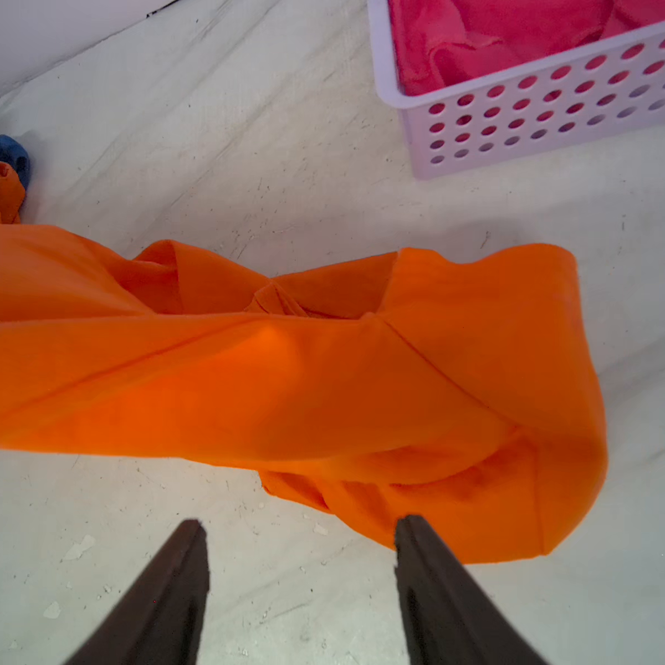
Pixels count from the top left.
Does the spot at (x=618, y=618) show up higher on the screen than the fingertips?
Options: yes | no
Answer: no
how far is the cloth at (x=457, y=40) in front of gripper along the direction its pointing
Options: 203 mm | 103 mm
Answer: 203 mm
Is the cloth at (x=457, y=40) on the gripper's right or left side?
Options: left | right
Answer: right
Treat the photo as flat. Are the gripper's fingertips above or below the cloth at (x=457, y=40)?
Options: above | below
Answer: below
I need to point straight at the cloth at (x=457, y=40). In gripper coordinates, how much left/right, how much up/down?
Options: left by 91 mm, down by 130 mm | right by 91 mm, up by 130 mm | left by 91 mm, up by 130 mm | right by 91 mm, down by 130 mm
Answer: right by 91 mm, up by 130 mm
